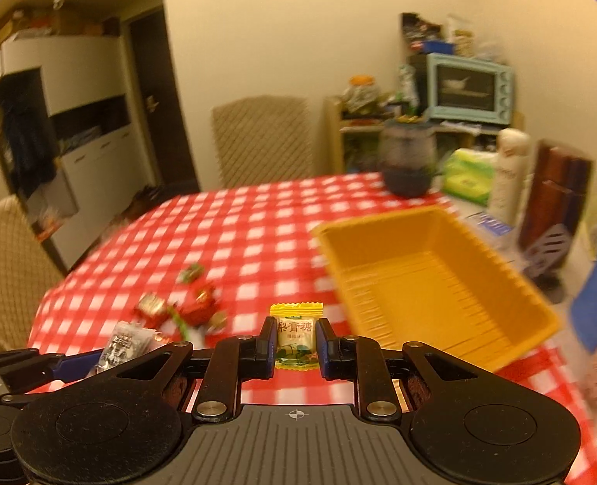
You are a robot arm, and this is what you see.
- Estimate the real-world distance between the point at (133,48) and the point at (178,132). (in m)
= 1.210
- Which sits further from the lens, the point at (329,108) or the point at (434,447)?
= point at (329,108)
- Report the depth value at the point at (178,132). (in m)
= 2.837
